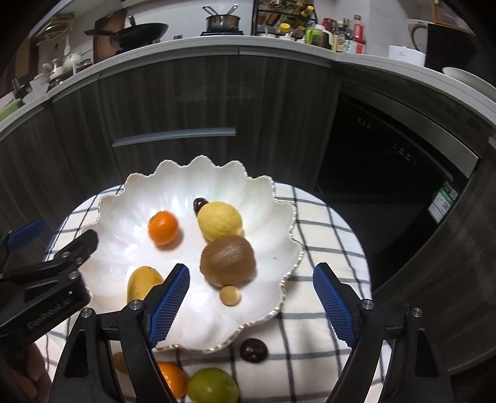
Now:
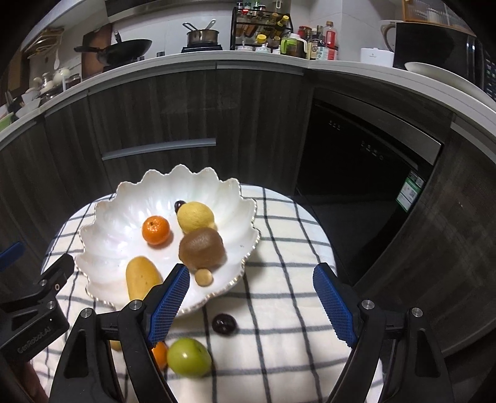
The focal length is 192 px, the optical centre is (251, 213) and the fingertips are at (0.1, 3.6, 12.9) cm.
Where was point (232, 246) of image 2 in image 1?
[262, 257]
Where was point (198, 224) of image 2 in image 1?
[224, 230]
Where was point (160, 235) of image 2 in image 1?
[167, 233]
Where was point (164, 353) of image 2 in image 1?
[183, 384]
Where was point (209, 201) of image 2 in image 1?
[234, 201]
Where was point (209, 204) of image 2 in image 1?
[235, 204]
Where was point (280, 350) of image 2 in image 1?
[312, 376]
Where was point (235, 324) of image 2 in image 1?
[265, 350]
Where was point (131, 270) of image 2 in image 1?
[139, 279]
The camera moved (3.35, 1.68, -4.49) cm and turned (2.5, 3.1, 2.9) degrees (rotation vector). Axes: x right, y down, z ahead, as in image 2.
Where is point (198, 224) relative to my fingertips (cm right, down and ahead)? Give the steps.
Same point in image 1: (224, 230)
Lens distortion: too large to triangulate
Depth ≈ 27.1 cm
Right of the camera ≈ -7.7 cm
Down from the camera ≈ 1.6 cm
Offset = (right, down, depth) - fingertips = (-7.7, 1.6, 27.1) - (0.1, 3.6, 12.9) = (-7.8, -2.0, 14.2) cm
Between the fingers? no
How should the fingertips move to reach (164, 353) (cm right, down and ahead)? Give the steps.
Same point in image 1: (183, 384)
Lens distortion: too large to triangulate
Depth ≈ 15.3 cm
Right of the camera ≈ -9.6 cm
Down from the camera ≈ 15.5 cm
Offset = (right, down, depth) - fingertips = (-9.6, 15.5, 15.3) - (0.1, 3.6, 12.9) = (-9.7, 11.9, 2.4) cm
Between the fingers? no
